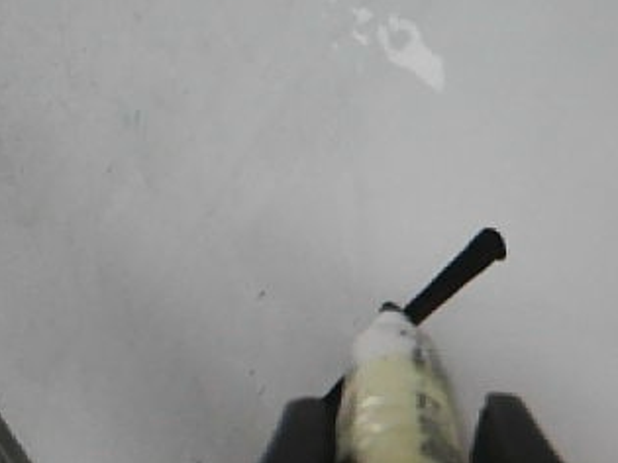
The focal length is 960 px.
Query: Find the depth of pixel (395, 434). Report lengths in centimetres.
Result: Roughly 9.8 centimetres from the viewpoint.
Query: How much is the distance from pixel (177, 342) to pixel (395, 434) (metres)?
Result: Straight line: 0.123 metres.
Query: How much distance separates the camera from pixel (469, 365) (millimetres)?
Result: It's about 177 millimetres away.
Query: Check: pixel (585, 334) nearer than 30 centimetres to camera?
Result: Yep
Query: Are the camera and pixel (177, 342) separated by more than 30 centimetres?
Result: Nope
